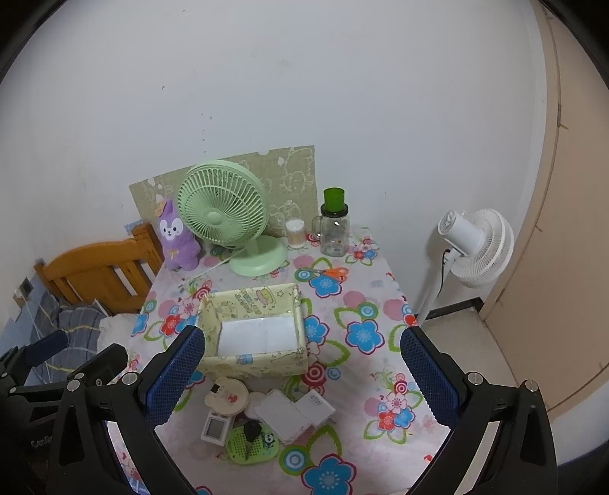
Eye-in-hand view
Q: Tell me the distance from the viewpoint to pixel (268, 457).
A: around 0.278 m
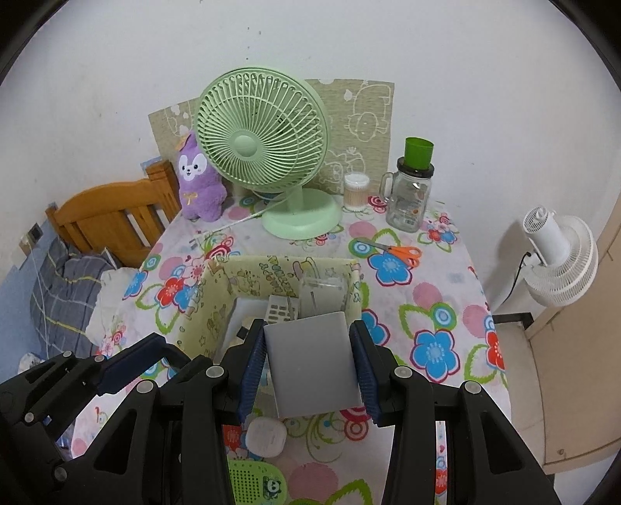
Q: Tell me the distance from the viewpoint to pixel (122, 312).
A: around 0.370 m
